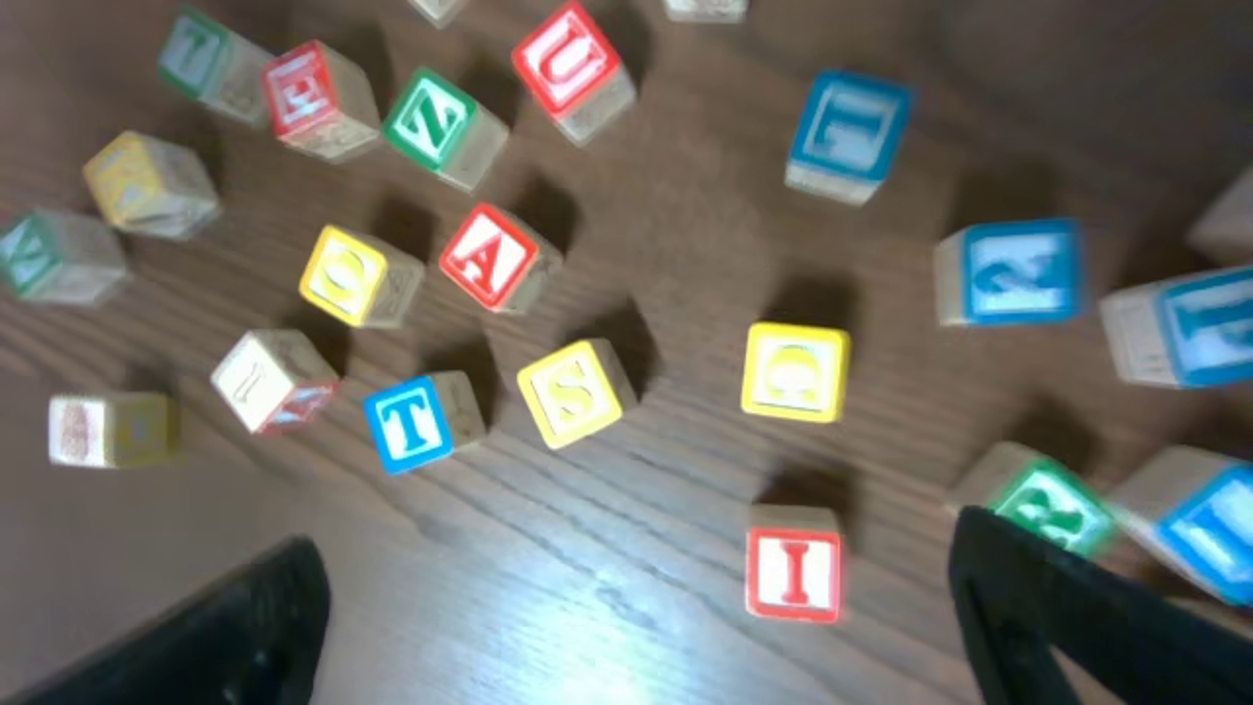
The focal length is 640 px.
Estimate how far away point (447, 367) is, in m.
0.266
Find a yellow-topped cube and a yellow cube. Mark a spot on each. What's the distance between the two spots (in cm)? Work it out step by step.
Yellow-topped cube: at (359, 282), depth ≈ 24.0 cm
Yellow cube: at (797, 353), depth ≈ 20.4 cm
Gap in the image plane ≈ 15.8 cm
Depth gap = 24.0 − 20.4 = 3.6 cm
Distance = √(gap in the image plane² + depth gap²) = √(15.8² + 3.6²) = 16.2 cm
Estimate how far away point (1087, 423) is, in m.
0.212
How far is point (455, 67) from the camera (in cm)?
26.2
